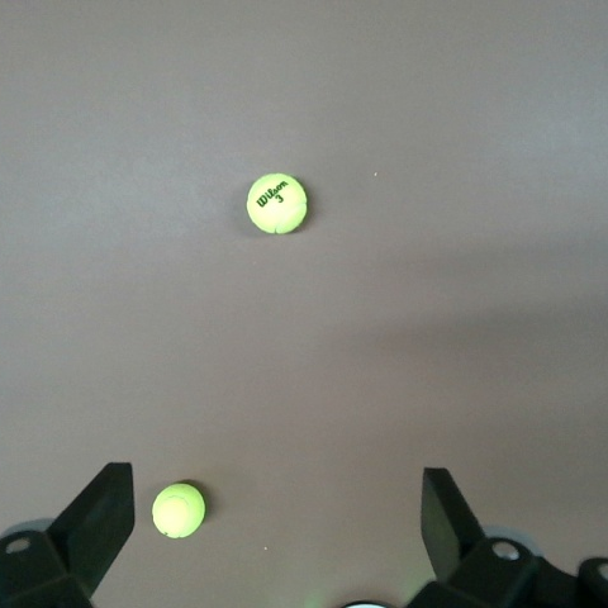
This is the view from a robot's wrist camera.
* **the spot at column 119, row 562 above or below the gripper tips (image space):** Below
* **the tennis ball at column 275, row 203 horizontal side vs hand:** Left
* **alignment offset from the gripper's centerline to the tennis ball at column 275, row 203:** Left 2.8 cm / up 14.6 cm
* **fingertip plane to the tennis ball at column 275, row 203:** 39.3 cm
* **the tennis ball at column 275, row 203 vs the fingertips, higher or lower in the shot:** Higher
